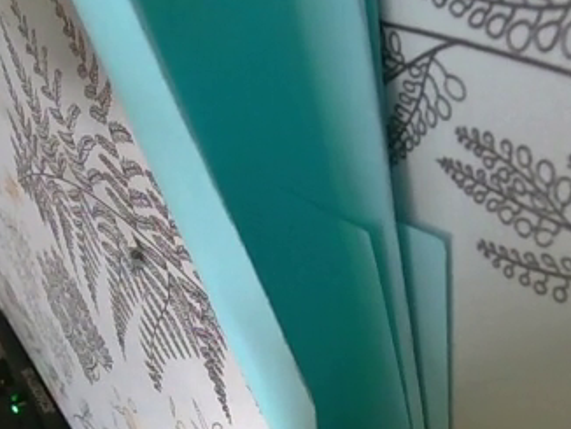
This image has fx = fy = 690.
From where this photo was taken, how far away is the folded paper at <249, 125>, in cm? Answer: 7.3 centimeters.
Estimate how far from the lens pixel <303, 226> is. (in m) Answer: 0.075 meters.
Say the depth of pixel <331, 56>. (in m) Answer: 0.065 meters.
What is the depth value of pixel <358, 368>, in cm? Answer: 7.7 centimeters.
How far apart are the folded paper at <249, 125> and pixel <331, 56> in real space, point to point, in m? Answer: 0.013 meters.
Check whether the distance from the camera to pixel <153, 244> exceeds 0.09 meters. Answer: Yes.
